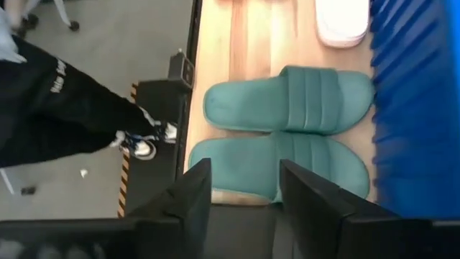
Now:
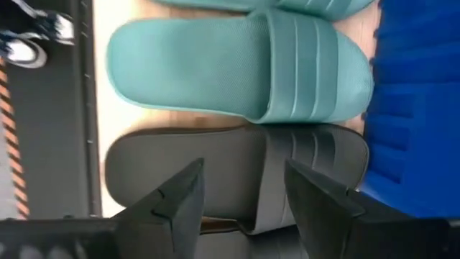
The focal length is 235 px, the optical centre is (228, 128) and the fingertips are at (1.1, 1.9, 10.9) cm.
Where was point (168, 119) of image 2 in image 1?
[221, 197]
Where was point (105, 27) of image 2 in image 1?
[191, 142]
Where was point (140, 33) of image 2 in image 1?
[209, 146]
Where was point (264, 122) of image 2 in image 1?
[277, 202]
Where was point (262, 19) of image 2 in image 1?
[276, 137]
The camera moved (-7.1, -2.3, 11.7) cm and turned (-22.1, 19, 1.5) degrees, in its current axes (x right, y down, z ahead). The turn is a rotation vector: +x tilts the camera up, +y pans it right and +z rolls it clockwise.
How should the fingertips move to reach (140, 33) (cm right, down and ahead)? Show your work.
In image 1: (209, 146)
Lens distortion: small
Without the rotation = (209, 146) rotated by (22.1, -19, -1.5) degrees = (120, 51)
Disparity in x = 120 - 140 = -20 px
Pixels from centre = 120 - 228 = -108 px
Depth = (focal length × move right - pixels from centre × move ahead) / disparity = (235 × (-7.1) - (-108) × 11.7) / (-20) = (-1668.5 - (-1263.6)) / (-20) = -404.9 / (-20) = 20.2 cm
Right of the camera = (x - centre x) × depth / focal length = (140 - 228) × 20.2 / 235 = -7.6 cm
Down from the camera = (y - centre y) × depth / focal length = (33 - 128) × 20.2 / 235 = -8.2 cm
From the fingertips = (right, down, depth) - fingertips = (-7.6, -8.2, 20.2) - (1.1, 1.9, 10.9) = (-8.7, -10.1, 9.3) cm
Would the fingertips close on that exact spot? no
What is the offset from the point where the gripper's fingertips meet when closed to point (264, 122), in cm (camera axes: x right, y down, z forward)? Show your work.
In image 1: (277, 202)
Lens distortion: small
Without the rotation = (277, 202) rotated by (22.1, -19, -1.5) degrees = (198, 108)
Disparity in x = 198 - 264 = -66 px
Pixels from centre = 198 - 228 = -30 px
Depth = (focal length × move right - pixels from centre × move ahead) / disparity = (235 × (-7.1) - (-30) × 11.7) / (-66) = (-1668.5 - (-351)) / (-66) = -1317.5 / (-66) = 20.0 cm
Right of the camera = (x - centre x) × depth / focal length = (264 - 228) × 20.0 / 235 = 3.1 cm
Down from the camera = (y - centre y) × depth / focal length = (122 - 128) × 20.0 / 235 = -0.5 cm
From the fingertips = (right, down, depth) - fingertips = (3.1, -0.5, 20.0) - (1.1, 1.9, 10.9) = (2.0, -2.4, 9.1) cm
Would the fingertips close on that exact spot? no
